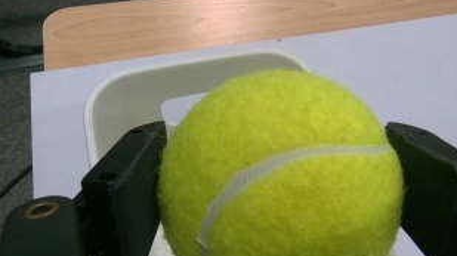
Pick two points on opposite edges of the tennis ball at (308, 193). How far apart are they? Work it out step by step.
Actual size: about 6.8 cm
Opposite edges: (160, 193), (403, 193)
Size in the image = 403 - 160 = 243 px
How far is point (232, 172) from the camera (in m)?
0.08
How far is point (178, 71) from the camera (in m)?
0.15
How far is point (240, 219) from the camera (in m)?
0.08
